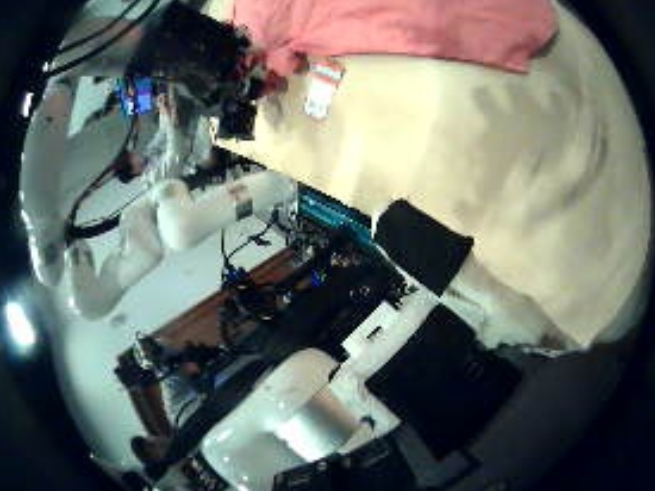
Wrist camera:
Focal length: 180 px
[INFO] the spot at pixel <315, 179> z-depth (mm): 326
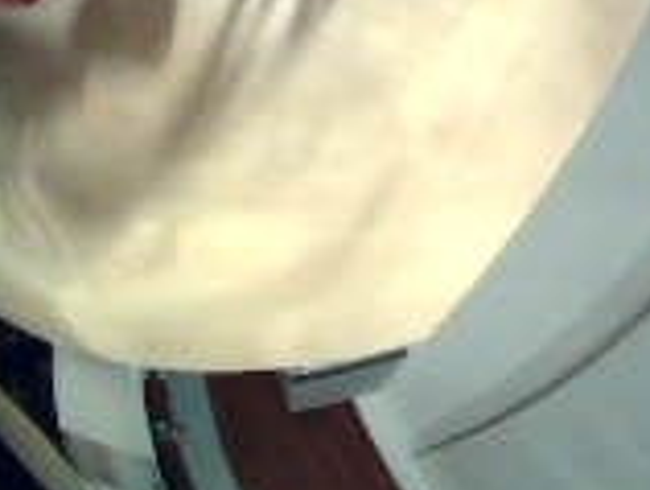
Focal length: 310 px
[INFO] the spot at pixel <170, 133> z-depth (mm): 106
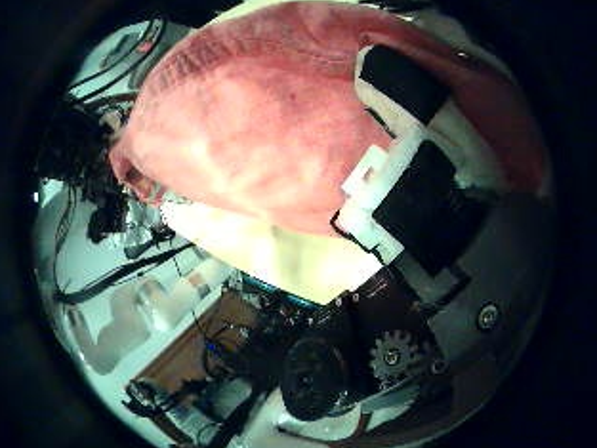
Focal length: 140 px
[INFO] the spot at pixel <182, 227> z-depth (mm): 452
